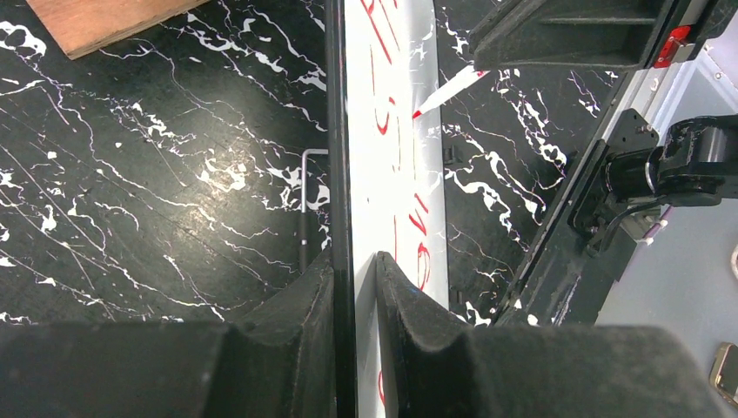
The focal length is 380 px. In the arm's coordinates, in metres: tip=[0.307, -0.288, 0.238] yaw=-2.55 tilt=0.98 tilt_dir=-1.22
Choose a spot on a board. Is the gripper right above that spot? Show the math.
Board: pixel (85, 23)
Spot straight below the gripper: (280, 244)
Gap right in the picture ≈ -0.162 m
Gap up in the picture ≈ 0.180 m
Picture right, in the arm's axes = (cos(yaw), sin(yaw)) = (cos(-2.55), sin(-2.55)) = (-0.830, -0.558)
Picture up, in the arm's axes = (-sin(yaw), cos(yaw)) = (0.558, -0.830)
Move = gap right × picture right + gap up × picture up = -0.162 × (-0.830, -0.558) + 0.180 × (0.558, -0.830) = (0.235, -0.059) m
New position = tip + move = (0.307, -0.288) + (0.235, -0.059) = (0.542, -0.347) m
Distance to move = √(0.235² + (-0.059)²) = 0.242 m
Lined up (within 0.02 m)? 0.242 ≥ 0.02, so no
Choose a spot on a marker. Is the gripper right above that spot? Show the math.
Marker: pixel (467, 76)
Spot straight below the gripper: (280, 244)
Gap right in the picture ≈ 0.077 m
Gap up in the picture ≈ 0.099 m
Picture right, in the arm's axes = (cos(yaw), sin(yaw)) = (cos(-2.55), sin(-2.55)) = (-0.830, -0.558)
Picture up, in the arm's axes = (-sin(yaw), cos(yaw)) = (0.558, -0.830)
Move = gap right × picture right + gap up × picture up = 0.077 × (-0.830, -0.558) + 0.099 × (0.558, -0.830) = (-0.009, -0.125) m
New position = tip + move = (0.307, -0.288) + (-0.009, -0.125) = (0.298, -0.413) m
Distance to move = √((-0.009)² + (-0.125)²) = 0.125 m
Lined up (within 0.02 m)? 0.125 ≥ 0.02, so no
